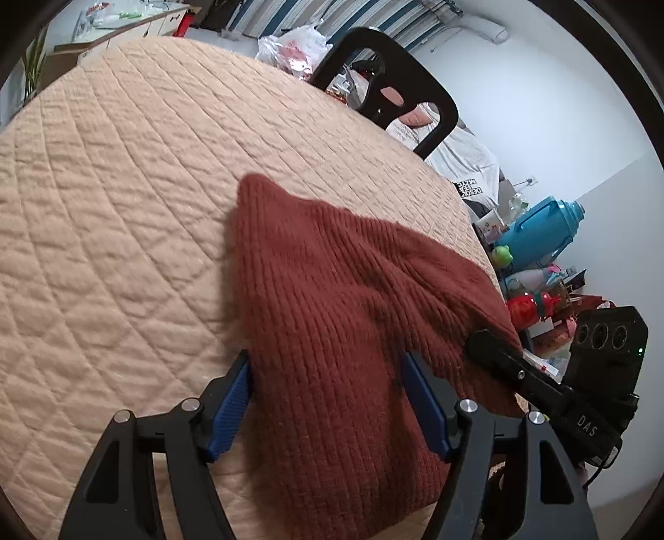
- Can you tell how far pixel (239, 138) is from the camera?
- Its depth is about 18.5 cm.
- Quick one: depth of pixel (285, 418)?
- It's about 9.7 cm away.
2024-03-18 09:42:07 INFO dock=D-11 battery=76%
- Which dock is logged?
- The logged dock is D-11.
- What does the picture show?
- Black gripper jaws with blue pads reach toward a ribbed cloth item on a quilted surface, with a cluttered room behind.
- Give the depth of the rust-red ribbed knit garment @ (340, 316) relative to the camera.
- Its depth is about 12.0 cm.
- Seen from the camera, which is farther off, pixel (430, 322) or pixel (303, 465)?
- My answer is pixel (430, 322).
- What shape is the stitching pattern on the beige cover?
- The stitching forms a diamond pattern.
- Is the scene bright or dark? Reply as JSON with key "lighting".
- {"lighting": "bright"}
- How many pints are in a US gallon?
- There are 8 pints in a US gallon.
